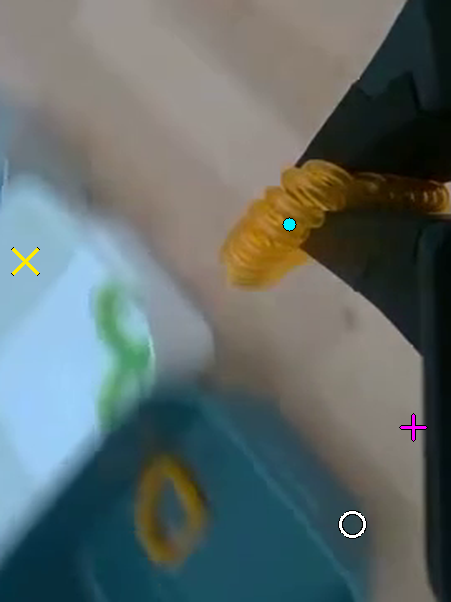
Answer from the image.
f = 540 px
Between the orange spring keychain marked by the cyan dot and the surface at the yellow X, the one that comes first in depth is the orange spring keychain marked by the cyan dot.
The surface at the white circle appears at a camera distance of 10.0 inches.
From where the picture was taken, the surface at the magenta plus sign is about 10.8 inches away.
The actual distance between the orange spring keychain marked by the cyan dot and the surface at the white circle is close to 8.0 inches.
